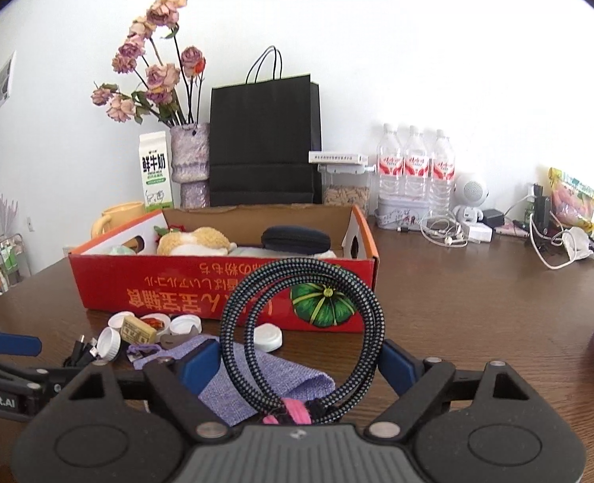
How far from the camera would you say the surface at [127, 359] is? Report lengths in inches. 8.0 inches
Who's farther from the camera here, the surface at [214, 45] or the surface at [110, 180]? the surface at [110, 180]
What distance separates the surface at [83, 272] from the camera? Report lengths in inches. 10.3 inches
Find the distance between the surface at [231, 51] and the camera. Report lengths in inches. 26.7 inches
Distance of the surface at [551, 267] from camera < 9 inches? no
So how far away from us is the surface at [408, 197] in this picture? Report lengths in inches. 23.6 inches
